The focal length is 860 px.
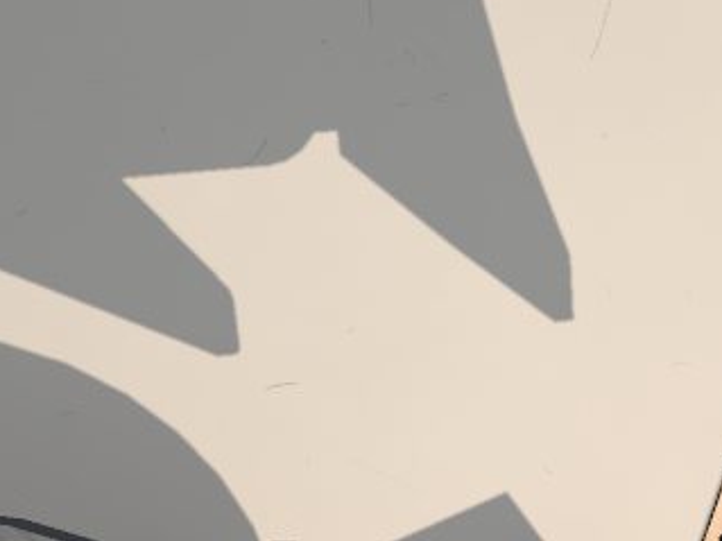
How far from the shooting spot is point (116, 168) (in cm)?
16.8

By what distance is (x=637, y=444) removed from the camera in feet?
0.580

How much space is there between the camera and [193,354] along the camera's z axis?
0.582 feet

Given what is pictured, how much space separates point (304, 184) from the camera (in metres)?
0.167

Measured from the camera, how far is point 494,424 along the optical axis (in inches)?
6.98

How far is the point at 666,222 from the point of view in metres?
0.164
